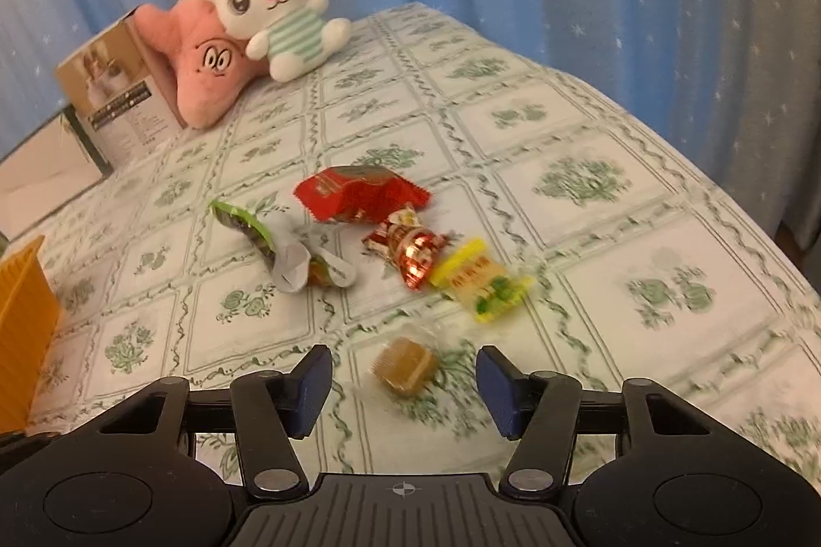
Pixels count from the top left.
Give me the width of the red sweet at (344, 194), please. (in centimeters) 3.2 centimeters
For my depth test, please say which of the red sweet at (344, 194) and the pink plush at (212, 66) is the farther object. the pink plush
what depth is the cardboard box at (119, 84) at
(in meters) 0.451 meters
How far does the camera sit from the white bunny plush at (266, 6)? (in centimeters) 42.4 centimeters
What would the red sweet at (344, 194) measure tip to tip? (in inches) 3.1 inches
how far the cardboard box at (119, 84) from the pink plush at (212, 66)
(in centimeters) 13.8 centimeters
